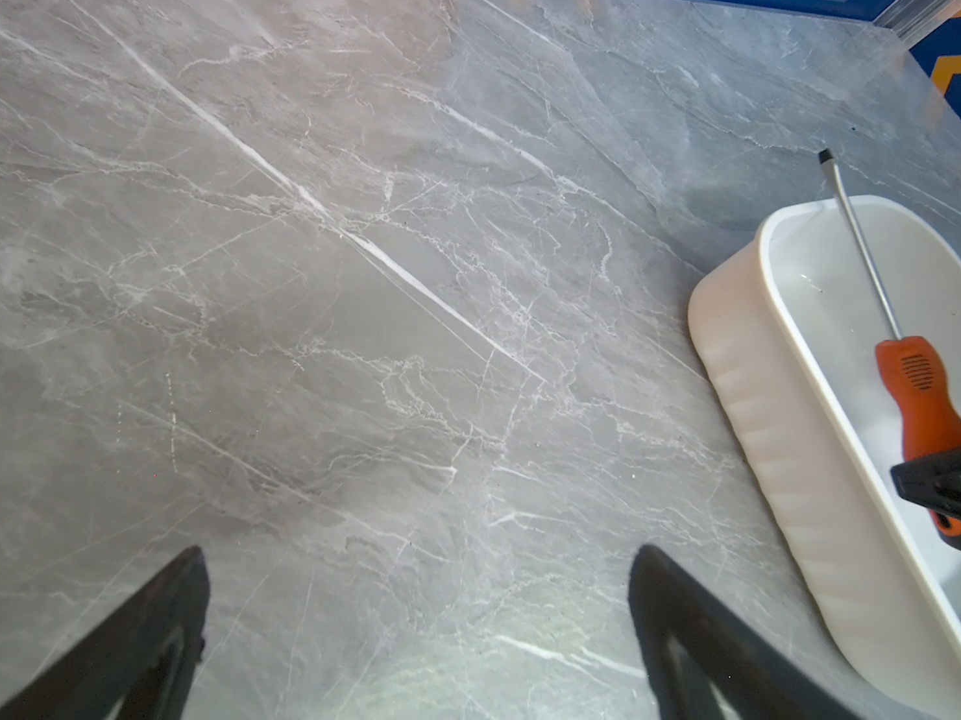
The grey shaft sits ten inches from the camera.
The axial distance from the jaws to the screwdriver is five inches.
The lateral offset of the grey shaft from the gripper fingertips is eleven inches to the right.
To be in line with the screwdriver, the fingertips should slide ten inches to the right.
